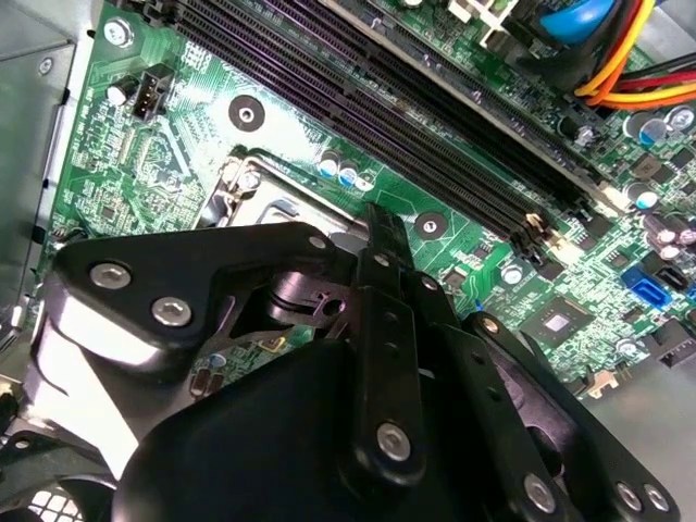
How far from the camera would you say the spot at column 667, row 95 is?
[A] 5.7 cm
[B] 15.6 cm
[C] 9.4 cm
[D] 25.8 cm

[C]

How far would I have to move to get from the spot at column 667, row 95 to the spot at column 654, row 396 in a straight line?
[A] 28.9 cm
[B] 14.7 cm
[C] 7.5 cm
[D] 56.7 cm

[B]

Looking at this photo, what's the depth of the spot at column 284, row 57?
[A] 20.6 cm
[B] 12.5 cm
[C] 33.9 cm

[B]

